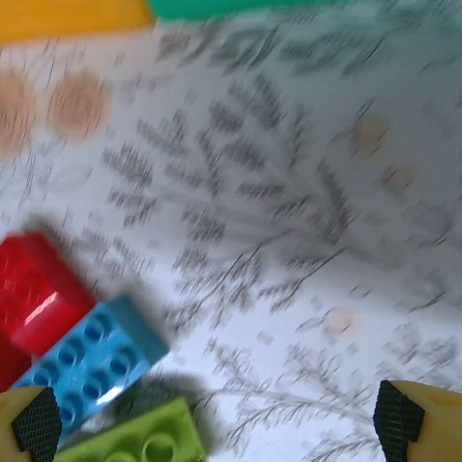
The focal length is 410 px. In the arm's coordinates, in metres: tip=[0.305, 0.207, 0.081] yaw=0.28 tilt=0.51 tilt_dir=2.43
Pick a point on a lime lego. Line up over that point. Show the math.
Lime lego: pixel (132, 460)
Where the gripper would land: (265, 336)
Offset right in the image ≈ -0.048 m
Offset up in the image ≈ -0.045 m
Image right, in the arm's axes = (cos(yaw), sin(yaw)) = (cos(0.28), sin(0.28)) = (0.961, 0.276)
Image up, in the arm's axes = (-sin(yaw), cos(yaw)) = (-0.276, 0.961)
Move = offset right × image right + offset up × image up = -0.048 × (0.961, 0.276) + (-0.045) × (-0.276, 0.961) = (-0.034, -0.056) m
Target = tip + move = (0.305, 0.207) + (-0.034, -0.056) = (0.271, 0.151) m
Distance to move = √((-0.034)² + (-0.056)²) = 0.066 m
Lined up to begin with (within 0.02 m)? 0.066 ≥ 0.02, so no
